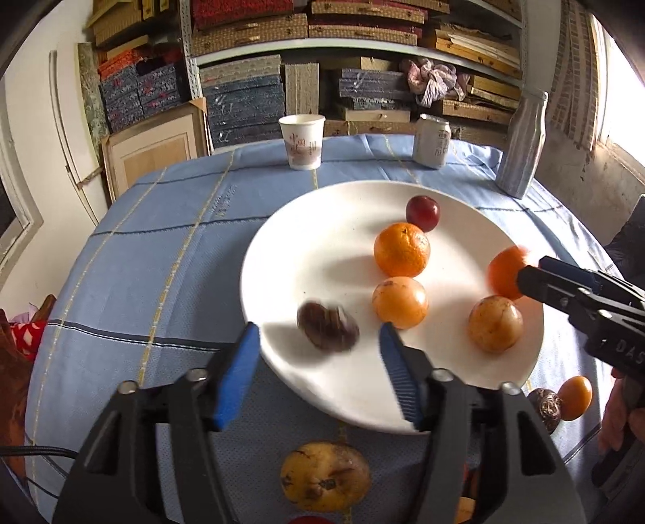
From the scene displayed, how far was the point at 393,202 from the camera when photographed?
0.268 m

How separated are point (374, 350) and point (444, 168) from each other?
387 mm

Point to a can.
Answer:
(432, 140)

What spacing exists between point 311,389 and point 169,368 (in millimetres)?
122

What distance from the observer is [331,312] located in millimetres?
136

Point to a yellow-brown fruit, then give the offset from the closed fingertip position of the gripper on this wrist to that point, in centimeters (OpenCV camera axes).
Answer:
(495, 329), offset (11.8, 0.8, 0.0)

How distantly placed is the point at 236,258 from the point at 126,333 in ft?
0.450

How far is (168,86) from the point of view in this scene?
33.00 inches

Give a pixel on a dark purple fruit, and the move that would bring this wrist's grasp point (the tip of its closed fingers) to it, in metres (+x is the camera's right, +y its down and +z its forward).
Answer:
(327, 331), offset (0.005, 0.002, 0.003)

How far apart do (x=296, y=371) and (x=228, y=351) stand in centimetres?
5.2

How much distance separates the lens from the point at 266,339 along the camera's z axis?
0.465 feet

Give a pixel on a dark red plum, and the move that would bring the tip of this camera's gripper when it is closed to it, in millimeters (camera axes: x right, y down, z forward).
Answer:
[422,213], offset (103, -87, 96)

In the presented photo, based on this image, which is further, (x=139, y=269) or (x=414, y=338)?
(x=139, y=269)

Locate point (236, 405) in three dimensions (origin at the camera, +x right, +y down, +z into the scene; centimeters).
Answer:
(-2.9, 4.9, 7.5)

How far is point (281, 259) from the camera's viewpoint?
0.211 metres

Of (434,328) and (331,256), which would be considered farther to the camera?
(331,256)

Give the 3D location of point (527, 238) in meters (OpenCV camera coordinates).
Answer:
(0.288, -0.038, 0.252)

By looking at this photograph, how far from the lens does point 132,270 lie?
23.1cm

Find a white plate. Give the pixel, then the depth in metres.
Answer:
(323, 226), 0.247 metres

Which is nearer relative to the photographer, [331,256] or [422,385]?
[422,385]

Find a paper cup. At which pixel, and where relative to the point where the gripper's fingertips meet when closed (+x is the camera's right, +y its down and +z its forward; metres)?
[302, 141], offset (-0.024, -0.224, 0.214)

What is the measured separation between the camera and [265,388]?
0.151 meters

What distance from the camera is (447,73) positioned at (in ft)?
2.791
